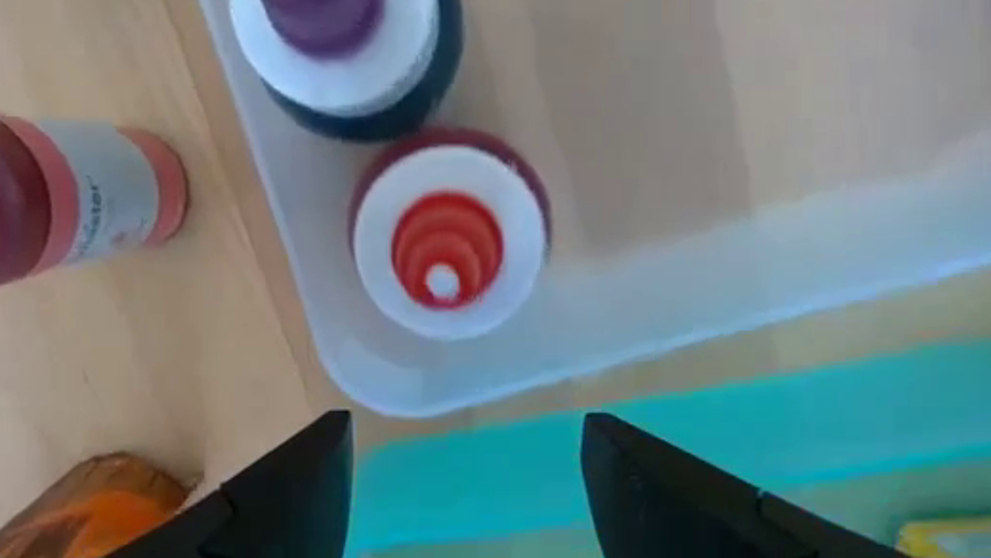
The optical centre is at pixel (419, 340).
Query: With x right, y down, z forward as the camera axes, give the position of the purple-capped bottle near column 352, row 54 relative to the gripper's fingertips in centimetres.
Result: (-1.9, -5.4, -3.0)
